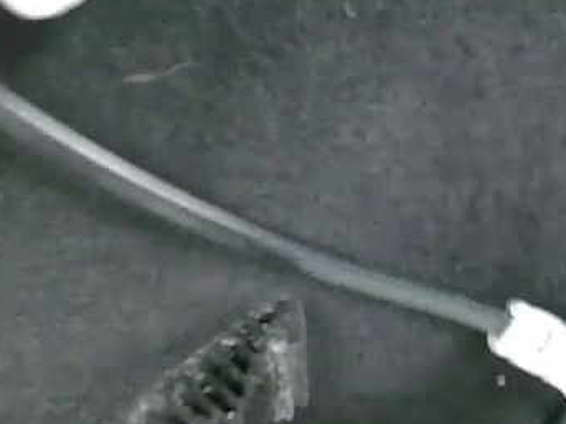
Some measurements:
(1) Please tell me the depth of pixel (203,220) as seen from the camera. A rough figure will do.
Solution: 5 inches
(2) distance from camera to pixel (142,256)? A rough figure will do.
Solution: 5 inches
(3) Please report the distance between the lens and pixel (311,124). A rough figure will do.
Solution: 5 inches
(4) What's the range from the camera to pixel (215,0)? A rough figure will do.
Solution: 5 inches
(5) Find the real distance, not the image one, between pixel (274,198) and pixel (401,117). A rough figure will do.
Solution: 1 inch
